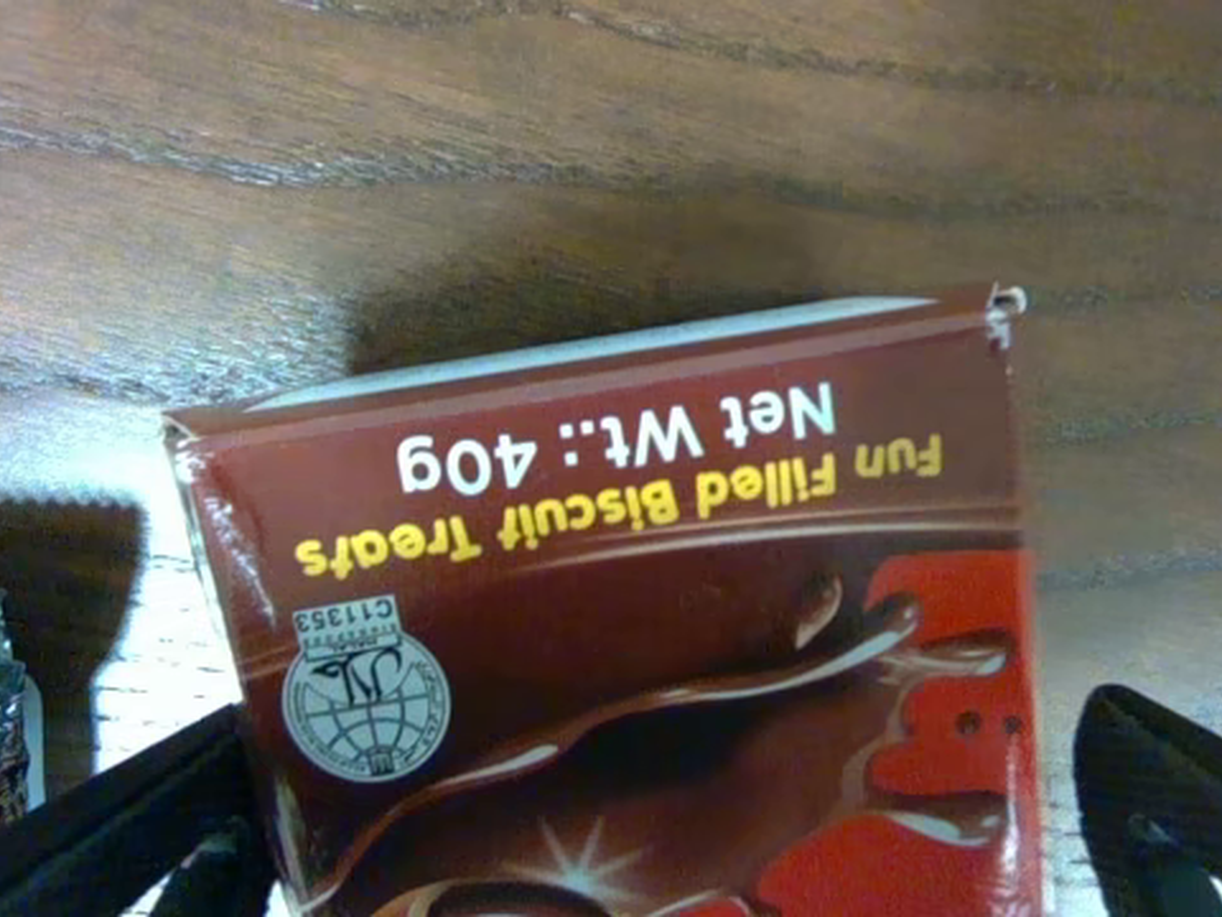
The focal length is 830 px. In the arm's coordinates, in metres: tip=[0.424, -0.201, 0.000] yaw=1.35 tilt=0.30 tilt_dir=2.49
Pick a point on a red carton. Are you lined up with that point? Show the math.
Red carton: pixel (614, 582)
Spot straight below the gripper: (658, 708)
Offset right in the image ~ -0.007 m
Offset up in the image ~ 0.030 m
Image right, in the arm's axes = (cos(yaw), sin(yaw)) = (cos(1.35), sin(1.35)) = (0.219, 0.976)
Image up, in the arm's axes = (-sin(yaw), cos(yaw)) = (-0.976, 0.219)
Move = offset right * image right + offset up * image up = -0.007 * (0.219, 0.976) + 0.030 * (-0.976, 0.219) = (-0.031, 0.000) m
Target = tip + move = (0.424, -0.201) + (-0.031, 0.000) = (0.393, -0.201) m
Length of the move = sqrt((-0.031)**2 + 0.000**2) = 0.031 m
Lined up (within 0.02 m)? 0.031 >= 0.02, so no
